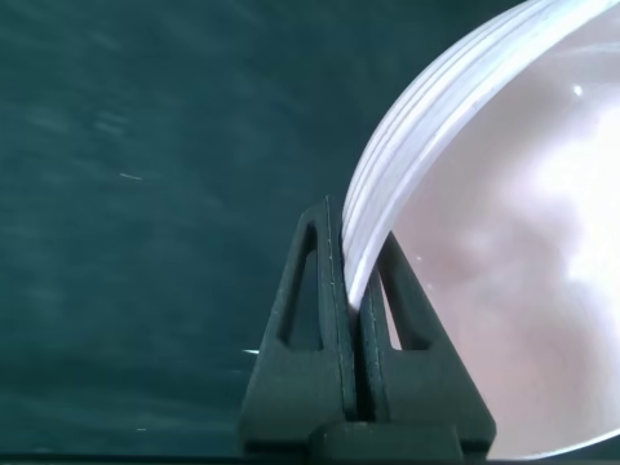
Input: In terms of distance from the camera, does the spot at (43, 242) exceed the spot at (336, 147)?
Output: yes
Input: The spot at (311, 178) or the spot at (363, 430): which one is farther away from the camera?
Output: the spot at (311, 178)
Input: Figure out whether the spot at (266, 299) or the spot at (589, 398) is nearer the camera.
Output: the spot at (589, 398)
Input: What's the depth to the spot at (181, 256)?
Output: 0.223 meters
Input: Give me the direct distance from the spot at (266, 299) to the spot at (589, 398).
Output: 0.152 meters
